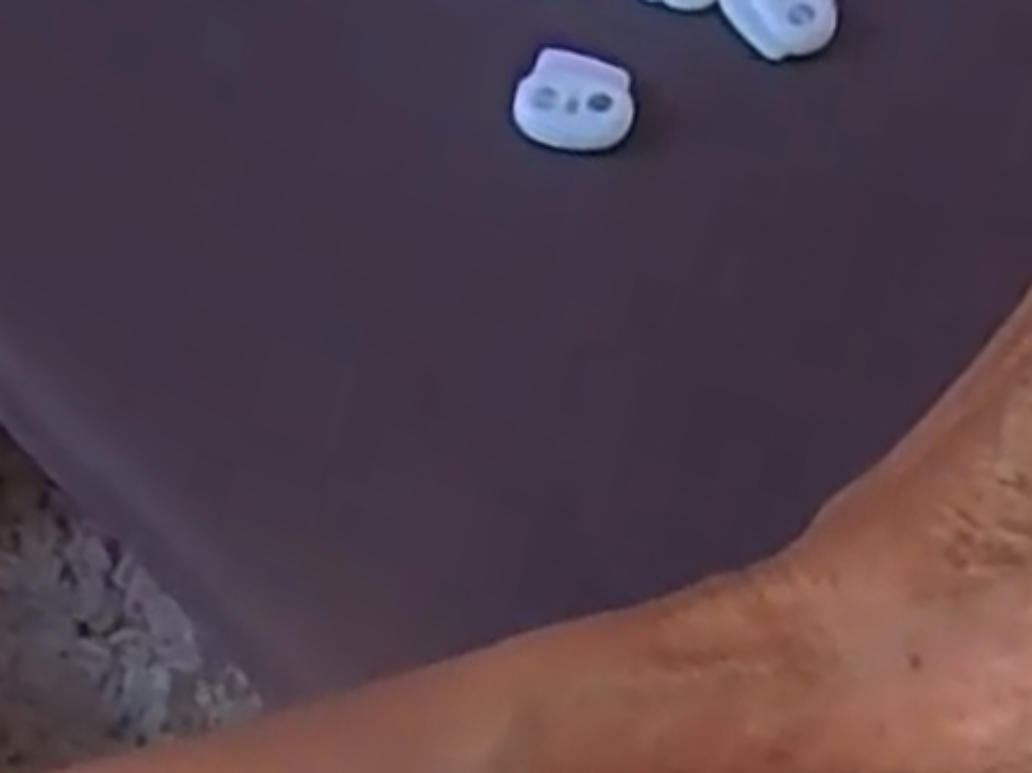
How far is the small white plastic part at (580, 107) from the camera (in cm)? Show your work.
Edges: (511, 104), (635, 104)
Physical size ≈ 2.4 cm
Size in pixels = 635 − 511 = 124 px
Focal length ≈ 1660 px
Depth = focal length × physical size ÷ size in pixels = 1660 × 2.4 ÷ 124 = 32.1 cm
